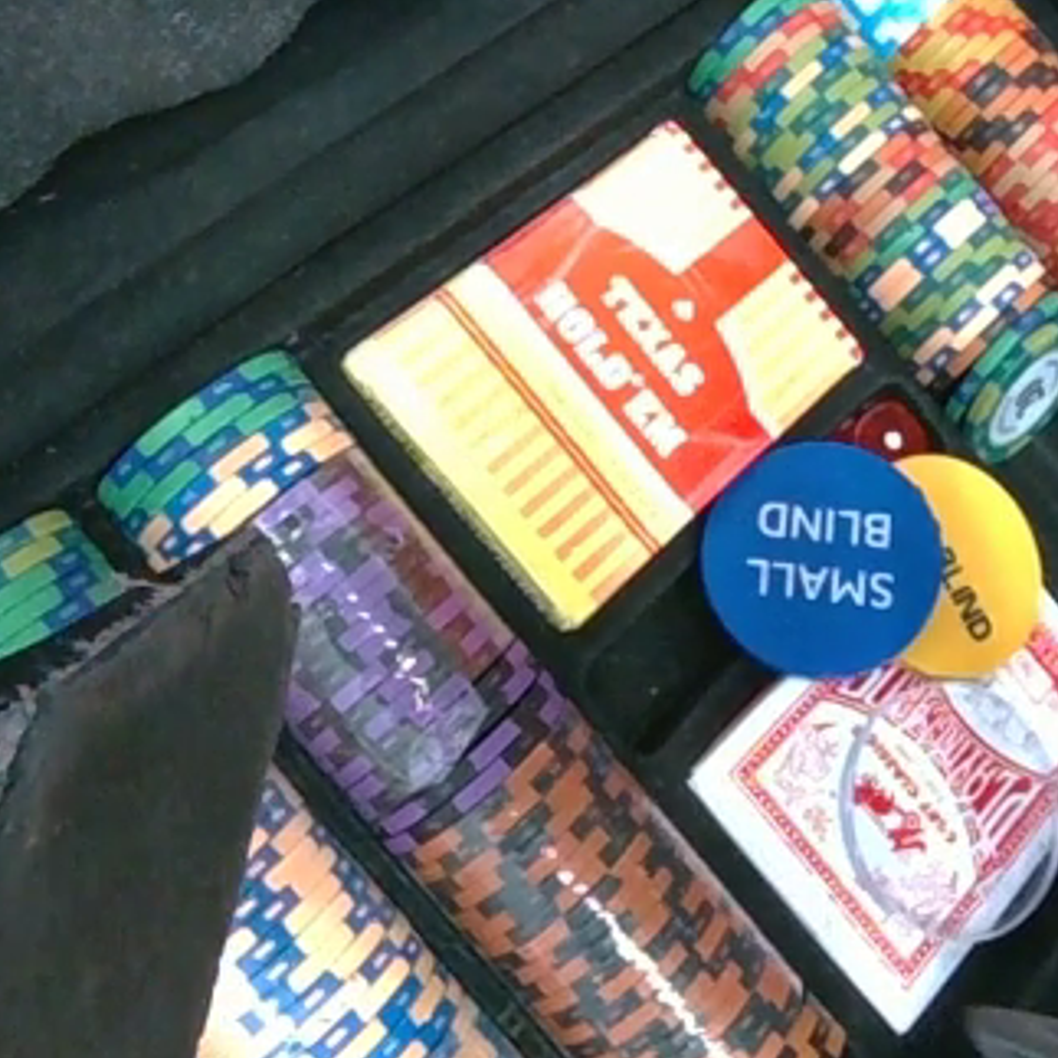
I'm curious how wide the blue disc located at (820, 532) is. Tell me briefly.
4.8 cm wide.

What is the distance between the blue disc located at (820, 532) and the yellow disc located at (984, 620), measured point to point? Tell me briefly.
About 4.2 cm.

